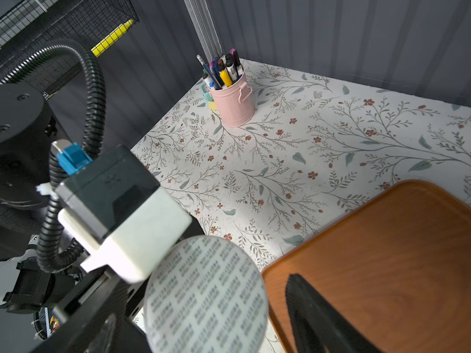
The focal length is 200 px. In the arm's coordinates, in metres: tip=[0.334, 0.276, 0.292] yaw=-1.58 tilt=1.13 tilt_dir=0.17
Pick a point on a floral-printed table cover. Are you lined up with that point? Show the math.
Floral-printed table cover: at (268, 179)
Spot straight below the gripper: (210, 286)
Offset right in the image ≈ 0.027 m
Offset up in the image ≈ 0.223 m
Image right, in the arm's axes = (cos(yaw), sin(yaw)) = (cos(-1.58), sin(-1.58)) = (-0.009, -1.000)
Image up, in the arm's axes = (-sin(yaw), cos(yaw)) = (1.000, -0.009)
Move = offset right × image right + offset up × image up = 0.027 × (-0.009, -1.000) + 0.223 × (1.000, -0.009) = (0.223, -0.029) m
Target = tip + move = (0.334, 0.276) + (0.223, -0.029) = (0.557, 0.247) m
Length of the move = √(0.223² + (-0.029)²) = 0.225 m
Lined up (within 0.02 m)? 0.225 ≥ 0.02, so no
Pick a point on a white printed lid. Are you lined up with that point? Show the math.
White printed lid: at (205, 308)
Spot straight below the gripper: (210, 286)
Offset right in the image ≈ 0.005 m, after correcting for the viewing angle (in raw pixels, the point is left of the landing spot)
Offset up in the image ≈ -0.009 m
Image right, in the arm's axes = (cos(yaw), sin(yaw)) = (cos(-1.58), sin(-1.58)) = (-0.009, -1.000)
Image up, in the arm's axes = (-sin(yaw), cos(yaw)) = (1.000, -0.009)
Move = offset right × image right + offset up × image up = 0.005 × (-0.009, -1.000) + (-0.009) × (1.000, -0.009) = (-0.009, -0.005) m
Target = tip + move = (0.334, 0.276) + (-0.009, -0.005) = (0.325, 0.271) m
Length of the move = √((-0.009)² + (-0.005)²) = 0.010 m
Lined up (within 0.02 m)? 0.010 < 0.02, so yes
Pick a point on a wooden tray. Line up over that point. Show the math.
Wooden tray: at (403, 265)
Spot straight below the gripper: (210, 286)
Offset right in the image ≈ 0.181 m
Offset up in the image ≈ 0.051 m
Image right, in the arm's axes = (cos(yaw), sin(yaw)) = (cos(-1.58), sin(-1.58)) = (-0.009, -1.000)
Image up, in the arm's axes = (-sin(yaw), cos(yaw)) = (1.000, -0.009)
Move = offset right × image right + offset up × image up = 0.181 × (-0.009, -1.000) + 0.051 × (1.000, -0.009) = (0.049, -0.181) m
Target = tip + move = (0.334, 0.276) + (0.049, -0.181) = (0.383, 0.095) m
Length of the move = √(0.049² + (-0.181)²) = 0.188 m
Lined up before moving (within 0.02 m)? 0.188 ≥ 0.02, so no
